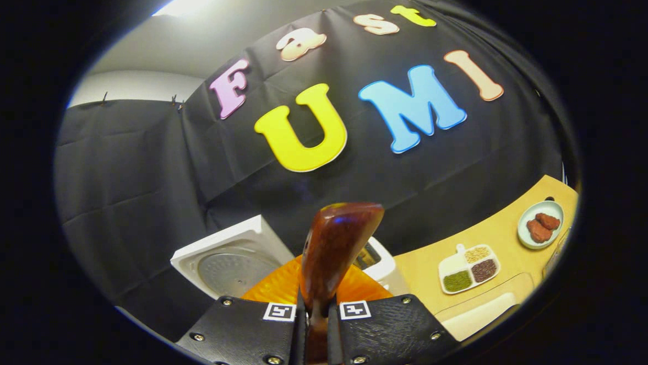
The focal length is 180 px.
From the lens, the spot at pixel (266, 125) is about 62.3 cm away.
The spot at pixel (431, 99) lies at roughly 48.9 cm from the camera.
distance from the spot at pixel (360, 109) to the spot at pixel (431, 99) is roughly 27.5 cm
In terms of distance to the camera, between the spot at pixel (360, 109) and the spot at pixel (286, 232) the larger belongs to the spot at pixel (286, 232).
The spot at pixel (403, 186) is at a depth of 56.3 cm.
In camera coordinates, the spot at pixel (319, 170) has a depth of 61.6 cm.
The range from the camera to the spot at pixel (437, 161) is 51.8 cm.
